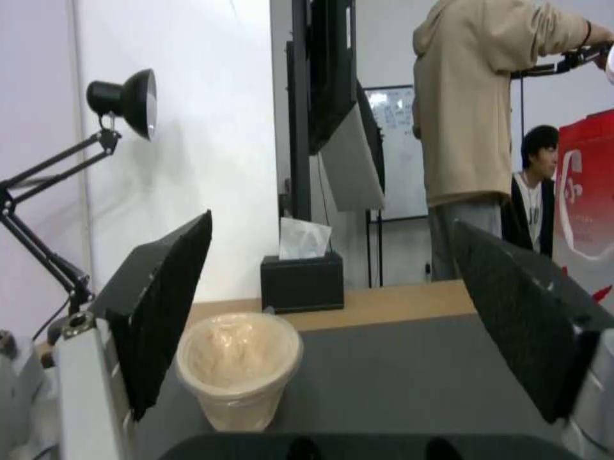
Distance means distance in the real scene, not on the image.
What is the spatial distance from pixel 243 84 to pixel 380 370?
677mm

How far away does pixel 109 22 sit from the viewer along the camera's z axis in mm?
843

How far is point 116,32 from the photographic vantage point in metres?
0.845

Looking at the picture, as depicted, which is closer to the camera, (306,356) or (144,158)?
(306,356)

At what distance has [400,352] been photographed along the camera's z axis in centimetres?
54.8

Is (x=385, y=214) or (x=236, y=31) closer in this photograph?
(x=236, y=31)

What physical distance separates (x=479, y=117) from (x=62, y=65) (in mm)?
1411

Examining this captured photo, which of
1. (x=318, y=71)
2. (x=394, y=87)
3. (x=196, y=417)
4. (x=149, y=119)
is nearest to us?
(x=196, y=417)

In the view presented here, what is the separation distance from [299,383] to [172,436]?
0.597 feet

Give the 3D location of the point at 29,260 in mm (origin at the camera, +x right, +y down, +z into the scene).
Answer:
(-695, 59, 767)

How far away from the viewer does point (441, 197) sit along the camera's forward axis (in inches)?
52.70

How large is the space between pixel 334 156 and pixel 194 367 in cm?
183.4

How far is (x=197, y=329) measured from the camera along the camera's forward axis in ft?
1.450

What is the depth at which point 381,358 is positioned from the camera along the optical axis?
0.532 meters

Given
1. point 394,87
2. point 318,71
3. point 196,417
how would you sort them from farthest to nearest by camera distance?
point 394,87
point 318,71
point 196,417

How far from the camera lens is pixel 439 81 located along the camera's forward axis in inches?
52.08

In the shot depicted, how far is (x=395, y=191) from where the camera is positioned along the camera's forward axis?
2.899 m

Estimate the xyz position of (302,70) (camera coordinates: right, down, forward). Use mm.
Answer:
(-15, -400, 1043)

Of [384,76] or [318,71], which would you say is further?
[384,76]

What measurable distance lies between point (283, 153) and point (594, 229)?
9.070ft

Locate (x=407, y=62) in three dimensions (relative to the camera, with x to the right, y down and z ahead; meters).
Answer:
(0.957, -1.200, 2.981)

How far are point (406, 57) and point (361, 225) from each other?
128.7 cm

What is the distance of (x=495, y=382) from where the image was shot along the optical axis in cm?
45.5
